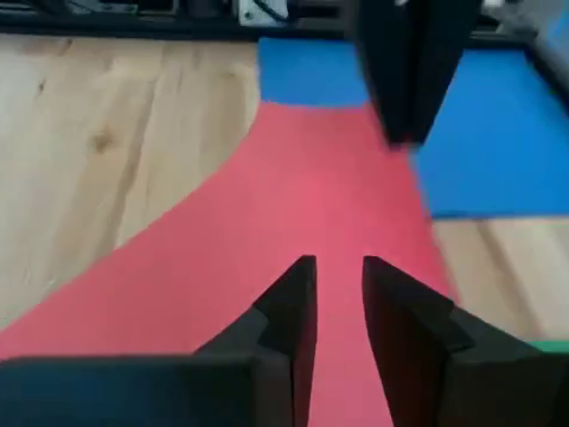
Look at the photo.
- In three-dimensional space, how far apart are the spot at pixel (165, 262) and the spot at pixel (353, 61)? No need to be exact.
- roughly 29 centimetres
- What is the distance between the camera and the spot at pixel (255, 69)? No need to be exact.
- roughly 38 centimetres
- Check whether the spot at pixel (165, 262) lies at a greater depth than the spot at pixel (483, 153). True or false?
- false
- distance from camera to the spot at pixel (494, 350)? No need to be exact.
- roughly 6 centimetres
